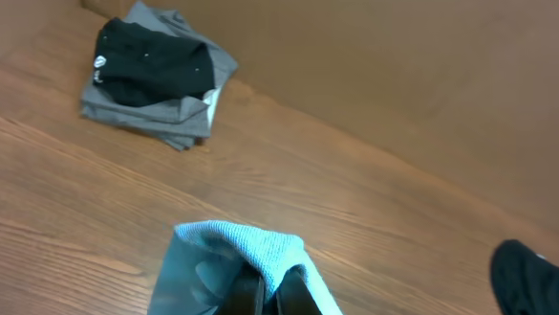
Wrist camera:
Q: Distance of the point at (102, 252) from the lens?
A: 0.497 m
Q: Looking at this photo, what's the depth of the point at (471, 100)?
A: 0.726 m
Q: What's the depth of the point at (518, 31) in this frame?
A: 0.592 m
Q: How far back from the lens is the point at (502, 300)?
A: 0.759 m
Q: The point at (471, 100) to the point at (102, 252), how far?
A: 0.821 m
